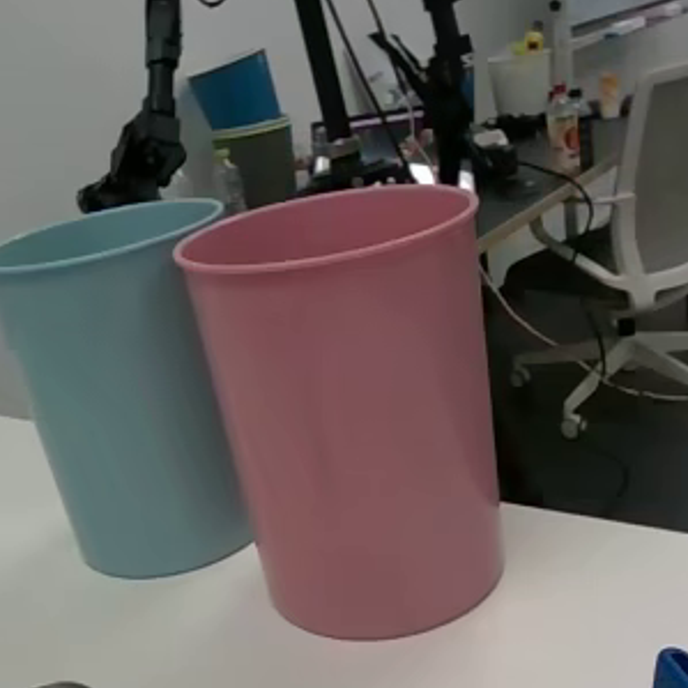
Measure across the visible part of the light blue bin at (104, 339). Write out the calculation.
True span ≈ 26.7 cm
Opposite edges: (94, 214), (183, 569)
Apparent span = √((183 - 94)² + (569 - 214)²) = 366 px
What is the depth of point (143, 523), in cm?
59.5
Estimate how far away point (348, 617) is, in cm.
50.6
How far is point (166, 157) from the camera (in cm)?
108.1
